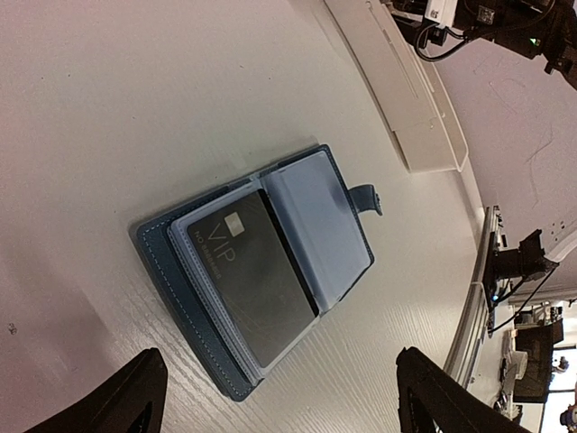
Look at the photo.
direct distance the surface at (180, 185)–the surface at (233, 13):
5.8 inches
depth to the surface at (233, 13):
8.0 inches
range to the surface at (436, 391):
2.6 inches
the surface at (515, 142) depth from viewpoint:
22.2 inches
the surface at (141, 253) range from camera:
5.2 inches
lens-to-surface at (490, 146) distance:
24.0 inches
